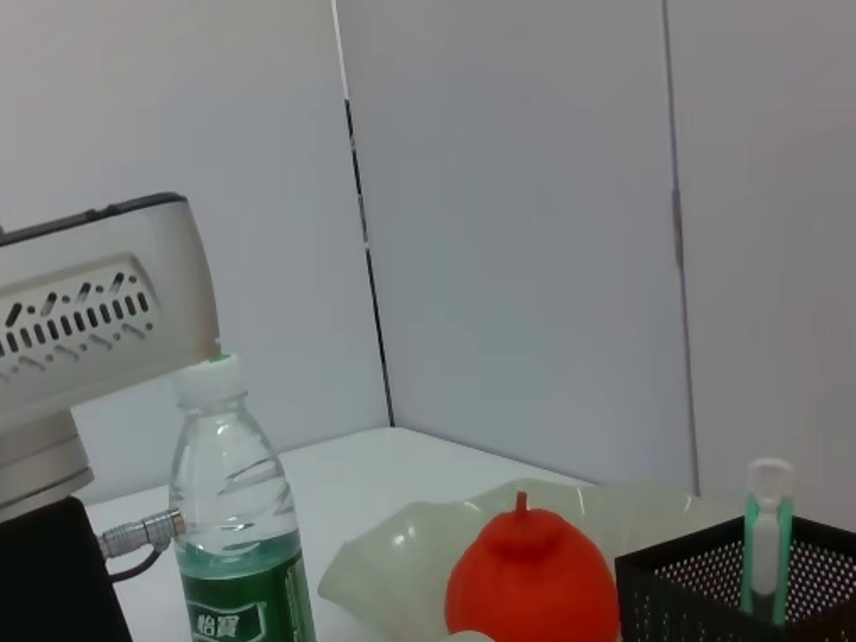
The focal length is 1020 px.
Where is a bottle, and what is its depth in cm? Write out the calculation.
Pixel: (238, 548)
Endpoints: (178, 555), (298, 533)
Size in the image = √((298 - 178)² + (555 - 533)²) = 122 px
Actual size ≈ 5.7 cm
Depth = focal length × actual size / size in the image = 1020 × 5.7 / 122 = 47.7 cm
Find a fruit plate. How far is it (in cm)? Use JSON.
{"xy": [389, 575], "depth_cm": 56.0}
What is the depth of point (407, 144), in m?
0.888
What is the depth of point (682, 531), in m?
0.553
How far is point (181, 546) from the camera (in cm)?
47.6
